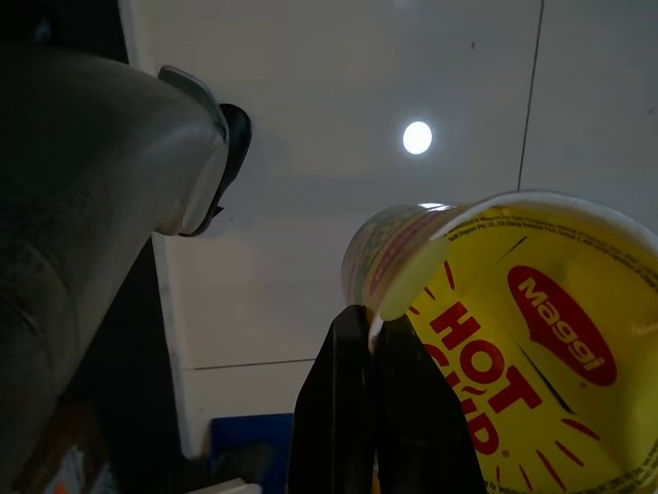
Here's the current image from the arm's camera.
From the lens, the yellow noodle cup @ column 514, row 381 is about 131 mm away.
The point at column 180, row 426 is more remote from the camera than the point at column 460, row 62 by 106 mm.
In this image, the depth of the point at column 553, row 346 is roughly 124 mm.
